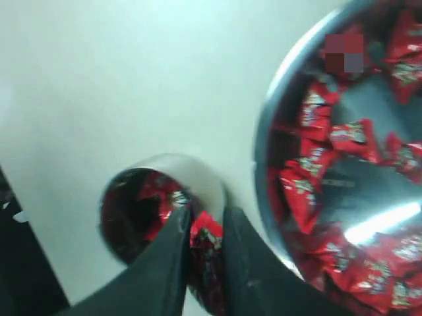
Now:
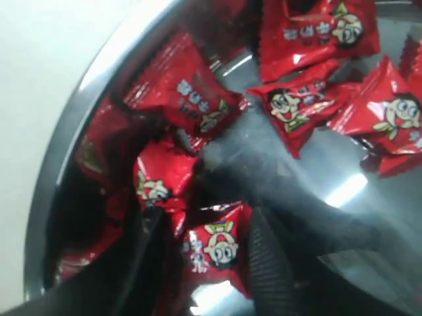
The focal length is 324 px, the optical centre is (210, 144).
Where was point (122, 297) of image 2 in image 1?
on the gripper
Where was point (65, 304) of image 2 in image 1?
on the gripper
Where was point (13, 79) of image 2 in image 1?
[247, 37]
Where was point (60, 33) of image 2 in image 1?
[280, 16]
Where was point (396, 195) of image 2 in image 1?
out of view
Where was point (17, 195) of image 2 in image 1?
[232, 101]
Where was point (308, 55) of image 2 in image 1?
out of view
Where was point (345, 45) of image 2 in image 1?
out of view
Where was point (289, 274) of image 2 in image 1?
on the gripper
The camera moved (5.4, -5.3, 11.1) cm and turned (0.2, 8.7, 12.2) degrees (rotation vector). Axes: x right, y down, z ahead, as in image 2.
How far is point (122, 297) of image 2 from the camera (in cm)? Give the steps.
Match in image 1: it moves with the camera, so can't triangulate
Depth ≈ 6.5 cm
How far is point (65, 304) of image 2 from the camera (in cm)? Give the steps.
Match in image 1: it moves with the camera, so can't triangulate
Depth ≈ 6.0 cm
